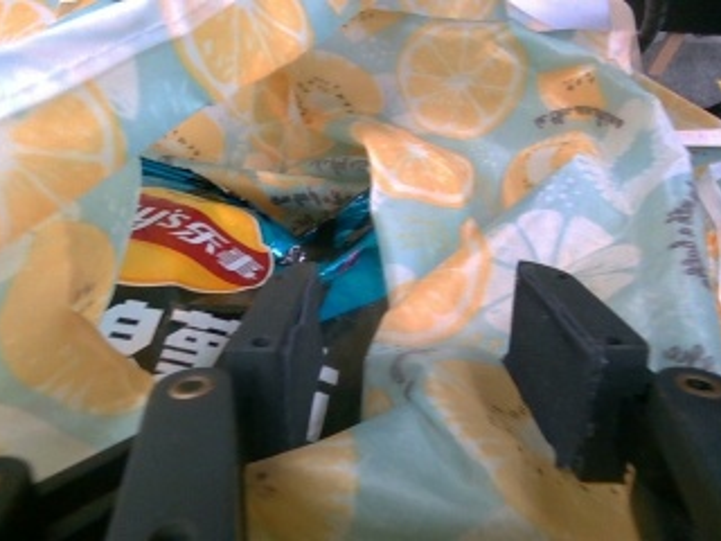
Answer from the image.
### How much distance separates the camera from the surface at 206,411?
(1) 61mm
(2) 117mm
(1) 61mm

### Estimate depth: the surface at 420,497.
(1) 47mm
(2) 75mm
(3) 120mm
(4) 29mm
(2) 75mm

### What is the distance between the surface at 710,375 and the surface at 253,433, measured point to point?
(1) 34mm
(2) 66mm
(2) 66mm

### From the camera, how far is the surface at 253,433?
(1) 129mm
(2) 42mm
(3) 24mm
(4) 74mm
(4) 74mm

### Estimate the distance between the camera and the surface at 622,436.
(1) 71mm
(2) 38mm
(1) 71mm

### How far is the surface at 701,449 from where the picture was taken?
(1) 53mm
(2) 30mm
(3) 92mm
(1) 53mm

### Taking 34mm as the threshold, is the surface at 710,375 beyond it from the camera?
(1) Yes
(2) No
(1) Yes

